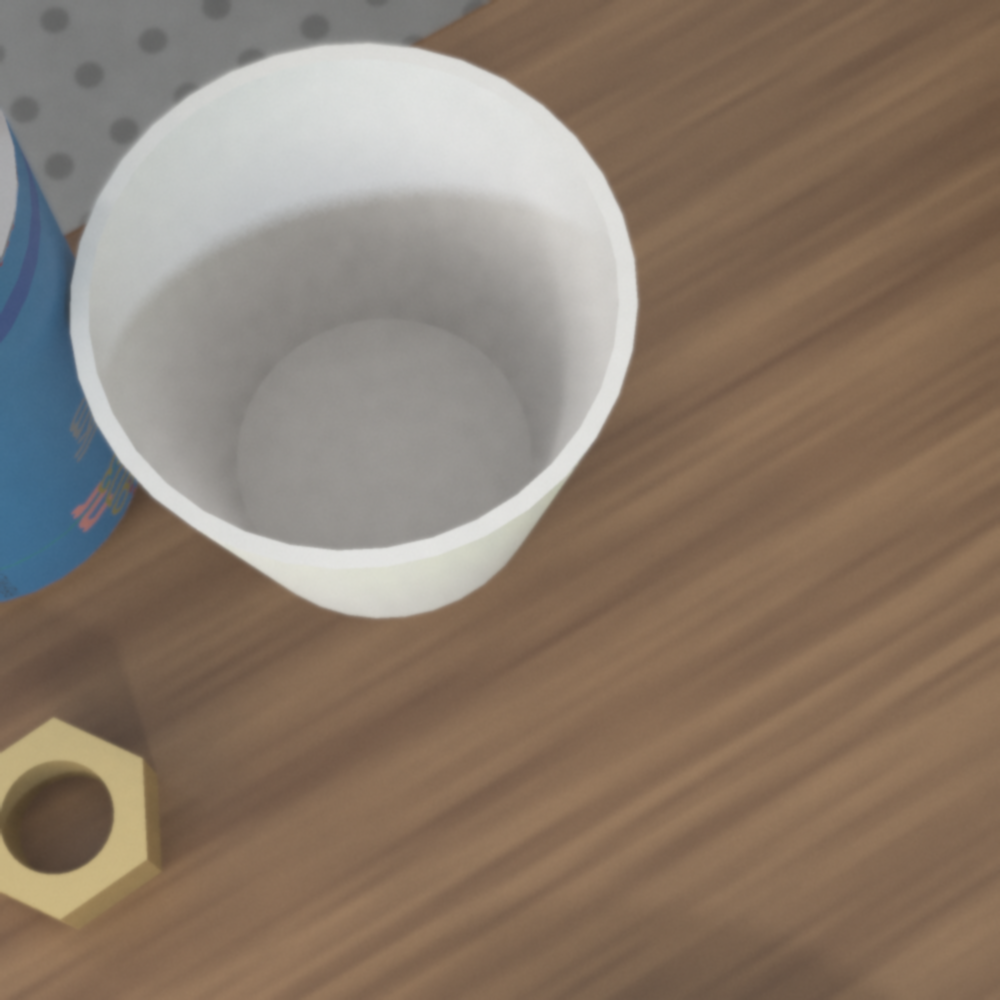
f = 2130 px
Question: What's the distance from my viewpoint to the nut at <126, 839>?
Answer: 387mm

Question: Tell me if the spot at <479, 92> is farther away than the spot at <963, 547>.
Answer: nope

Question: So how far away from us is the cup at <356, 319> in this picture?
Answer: 430mm

